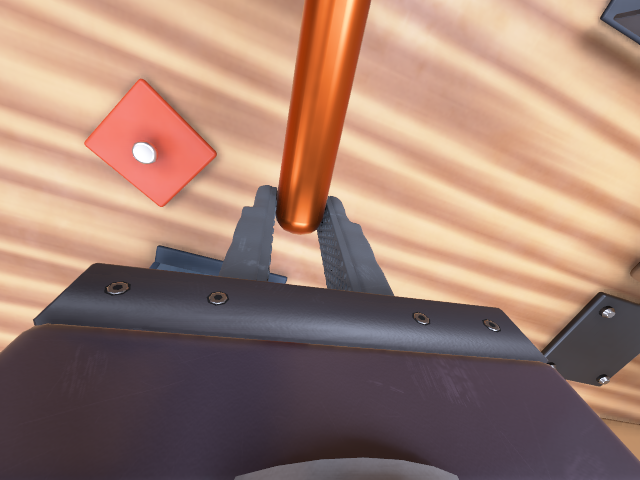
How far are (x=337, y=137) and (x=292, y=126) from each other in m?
0.022

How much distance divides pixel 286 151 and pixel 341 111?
0.032 meters

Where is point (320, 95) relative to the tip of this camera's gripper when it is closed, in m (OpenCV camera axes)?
(0.014, -0.044, -0.054)

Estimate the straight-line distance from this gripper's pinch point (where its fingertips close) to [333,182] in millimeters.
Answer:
156

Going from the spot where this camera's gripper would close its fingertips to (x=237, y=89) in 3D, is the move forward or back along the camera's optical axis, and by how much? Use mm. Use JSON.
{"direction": "forward", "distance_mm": 95}

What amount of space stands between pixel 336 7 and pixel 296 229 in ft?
0.325

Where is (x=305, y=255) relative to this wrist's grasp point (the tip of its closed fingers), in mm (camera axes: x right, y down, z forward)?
(-4, 39, 189)

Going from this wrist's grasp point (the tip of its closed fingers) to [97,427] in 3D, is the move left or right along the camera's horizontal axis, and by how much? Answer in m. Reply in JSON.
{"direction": "left", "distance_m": 0.016}

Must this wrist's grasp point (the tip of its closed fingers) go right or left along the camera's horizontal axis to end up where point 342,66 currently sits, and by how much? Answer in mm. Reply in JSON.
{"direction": "right", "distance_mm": 24}

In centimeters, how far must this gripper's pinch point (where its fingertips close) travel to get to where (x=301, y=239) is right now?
17.9

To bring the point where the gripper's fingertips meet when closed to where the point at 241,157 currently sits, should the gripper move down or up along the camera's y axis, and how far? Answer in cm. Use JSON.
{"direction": "up", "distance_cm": 6.7}

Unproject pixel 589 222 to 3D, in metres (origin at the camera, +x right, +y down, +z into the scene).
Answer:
(0.357, -0.023, 0.389)

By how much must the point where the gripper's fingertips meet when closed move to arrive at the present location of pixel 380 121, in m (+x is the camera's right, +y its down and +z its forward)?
(0.077, -0.103, 0.121)

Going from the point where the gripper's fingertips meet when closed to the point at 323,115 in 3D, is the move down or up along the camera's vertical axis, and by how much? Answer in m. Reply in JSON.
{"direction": "up", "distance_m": 0.037}

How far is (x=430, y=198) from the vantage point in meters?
0.351

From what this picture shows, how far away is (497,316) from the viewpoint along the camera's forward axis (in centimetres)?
8.4

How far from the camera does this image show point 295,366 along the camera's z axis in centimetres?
5.4

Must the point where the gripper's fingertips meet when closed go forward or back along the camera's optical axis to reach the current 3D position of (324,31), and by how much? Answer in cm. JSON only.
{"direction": "back", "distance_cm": 6.4}

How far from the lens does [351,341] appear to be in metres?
0.064

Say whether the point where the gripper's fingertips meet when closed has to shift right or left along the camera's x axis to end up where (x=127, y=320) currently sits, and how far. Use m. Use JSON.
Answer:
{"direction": "left", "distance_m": 0.023}
